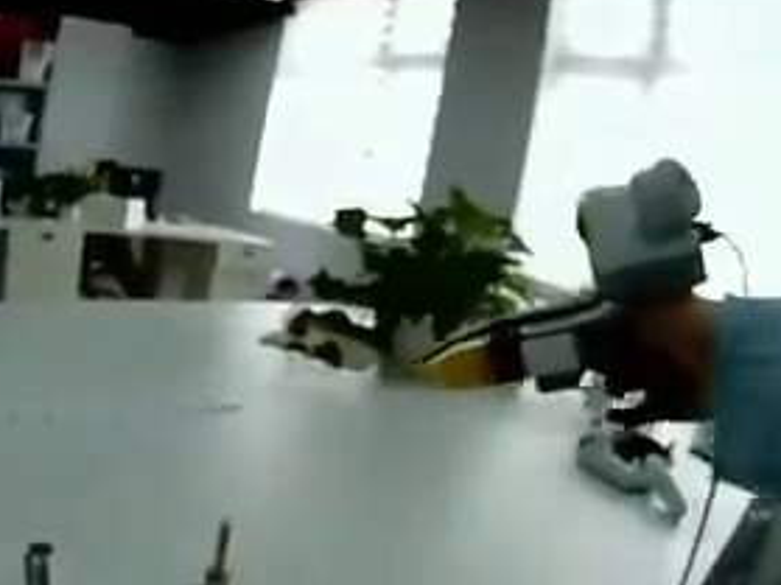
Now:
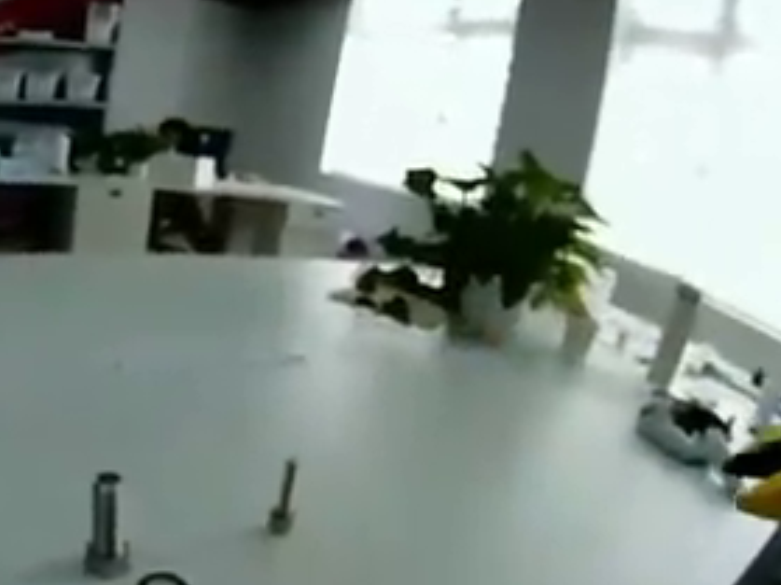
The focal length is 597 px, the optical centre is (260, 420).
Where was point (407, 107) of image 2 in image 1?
[335, 143]
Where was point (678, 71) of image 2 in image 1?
[607, 97]
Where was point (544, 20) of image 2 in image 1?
[475, 53]
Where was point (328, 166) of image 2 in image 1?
[257, 205]
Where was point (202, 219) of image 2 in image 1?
[133, 262]
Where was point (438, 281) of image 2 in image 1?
[369, 321]
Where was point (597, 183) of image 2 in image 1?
[526, 215]
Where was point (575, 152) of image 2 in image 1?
[504, 185]
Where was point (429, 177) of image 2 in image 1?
[359, 217]
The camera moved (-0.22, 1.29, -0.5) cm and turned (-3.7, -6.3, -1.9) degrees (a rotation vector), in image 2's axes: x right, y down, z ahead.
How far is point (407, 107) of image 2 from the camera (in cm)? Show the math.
In image 1: (335, 143)
Lens distortion: too large to triangulate
Estimated depth ~ 350.7 cm
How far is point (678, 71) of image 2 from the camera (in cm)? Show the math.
In image 1: (607, 97)
Lens distortion: too large to triangulate
Estimated depth ~ 176.1 cm
